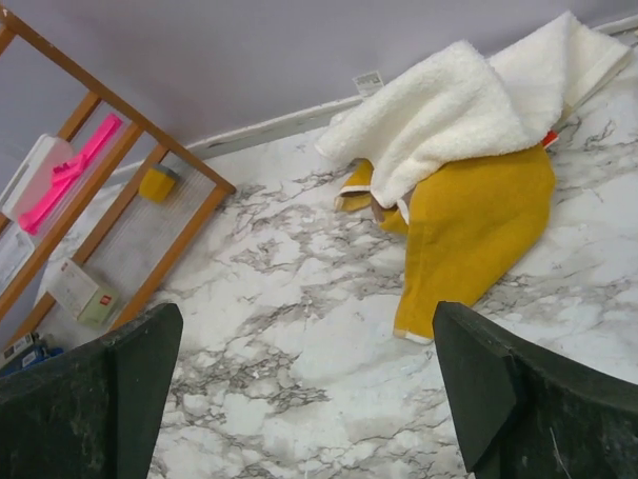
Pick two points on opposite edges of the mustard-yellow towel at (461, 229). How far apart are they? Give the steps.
Actual size ≈ 15.5 cm
Opposite edges: (405, 277), (547, 157)
Size in pixels = √((547 - 405)² + (277 - 157)²) = 186 px
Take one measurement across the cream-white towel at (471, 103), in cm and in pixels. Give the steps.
Actual size ≈ 28.2 cm
Opposite edges: (336, 162), (615, 41)
Size in pixels = √((615 - 336)² + (162 - 41)²) = 304 px
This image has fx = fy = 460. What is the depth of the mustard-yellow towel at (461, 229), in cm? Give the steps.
Distance = focal length × actual size / size in pixels = 460 × 15.5 / 186 = 38.3 cm
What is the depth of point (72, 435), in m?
0.09
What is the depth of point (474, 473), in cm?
11.5
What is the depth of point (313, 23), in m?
0.47
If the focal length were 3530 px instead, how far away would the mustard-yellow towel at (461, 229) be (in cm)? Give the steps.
Distance = focal length × actual size / size in pixels = 3530 × 15.5 / 186 = 294.2 cm
